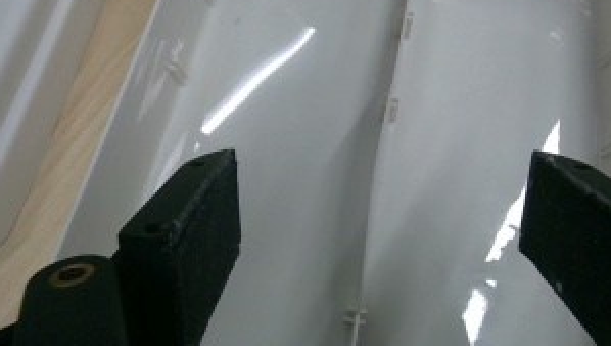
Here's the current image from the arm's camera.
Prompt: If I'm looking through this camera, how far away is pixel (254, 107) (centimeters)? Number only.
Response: 17.6

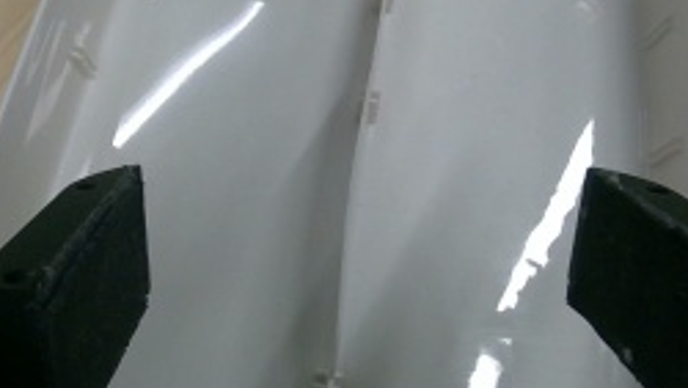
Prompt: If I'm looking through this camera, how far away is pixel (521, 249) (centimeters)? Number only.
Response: 16.7

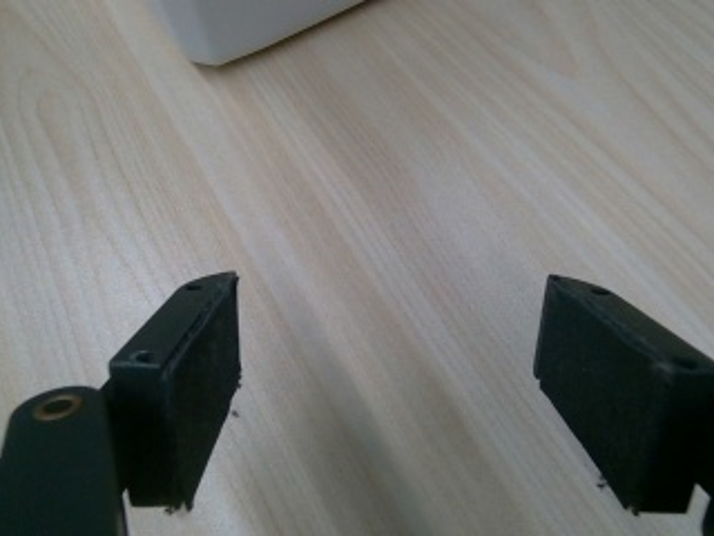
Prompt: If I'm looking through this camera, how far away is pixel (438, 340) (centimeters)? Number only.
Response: 14.2

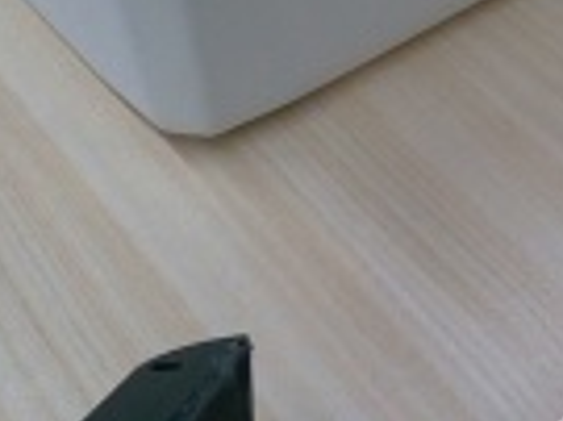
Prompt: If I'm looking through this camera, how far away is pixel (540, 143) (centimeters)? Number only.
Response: 19.3

